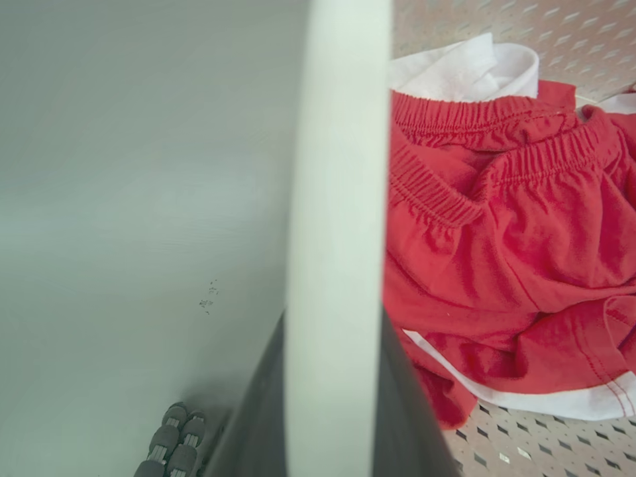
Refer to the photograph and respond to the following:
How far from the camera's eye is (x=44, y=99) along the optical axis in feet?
1.035

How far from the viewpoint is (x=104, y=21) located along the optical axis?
1.030 ft

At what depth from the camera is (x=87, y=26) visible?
0.312 metres

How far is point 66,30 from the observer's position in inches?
12.14

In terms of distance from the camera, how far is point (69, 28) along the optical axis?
1.014 feet

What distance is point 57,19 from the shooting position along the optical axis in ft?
1.004

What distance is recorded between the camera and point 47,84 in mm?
312

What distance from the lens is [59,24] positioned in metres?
0.307

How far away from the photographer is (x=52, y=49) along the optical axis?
1.011 feet
